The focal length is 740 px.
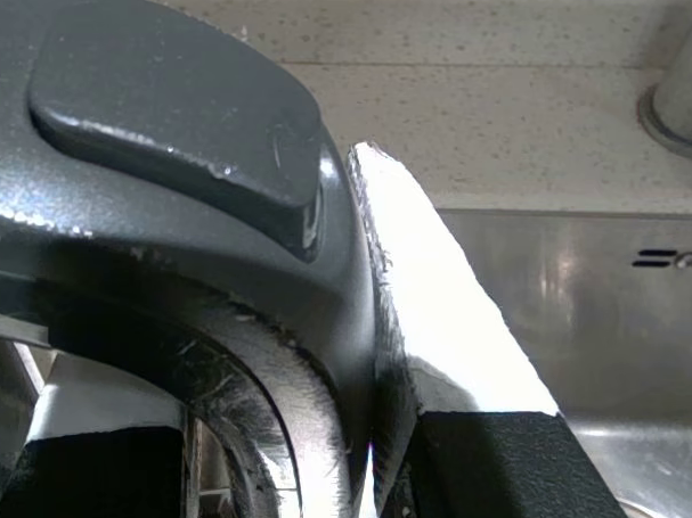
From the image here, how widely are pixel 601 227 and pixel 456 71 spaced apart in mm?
98

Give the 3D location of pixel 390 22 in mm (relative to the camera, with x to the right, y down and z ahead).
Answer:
(20, -116, 369)

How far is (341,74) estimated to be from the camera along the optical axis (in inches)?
14.63

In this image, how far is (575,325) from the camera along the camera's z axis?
0.40 m

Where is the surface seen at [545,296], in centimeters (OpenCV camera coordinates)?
(9.1, 1.7, 37.6)

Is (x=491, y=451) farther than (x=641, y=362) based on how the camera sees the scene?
No

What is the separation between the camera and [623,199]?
35.5cm

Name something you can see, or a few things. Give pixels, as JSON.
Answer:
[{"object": "loop handle", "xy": [156, 253]}]

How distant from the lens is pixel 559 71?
373 mm

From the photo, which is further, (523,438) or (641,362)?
(641,362)

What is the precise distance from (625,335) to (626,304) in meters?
0.03

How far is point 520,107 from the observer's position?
369mm

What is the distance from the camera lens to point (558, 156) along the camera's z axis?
36.2 centimetres

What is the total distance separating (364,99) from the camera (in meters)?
0.37

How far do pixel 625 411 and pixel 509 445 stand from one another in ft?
1.41

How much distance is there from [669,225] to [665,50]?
86 millimetres

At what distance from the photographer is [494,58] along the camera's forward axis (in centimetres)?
37.2
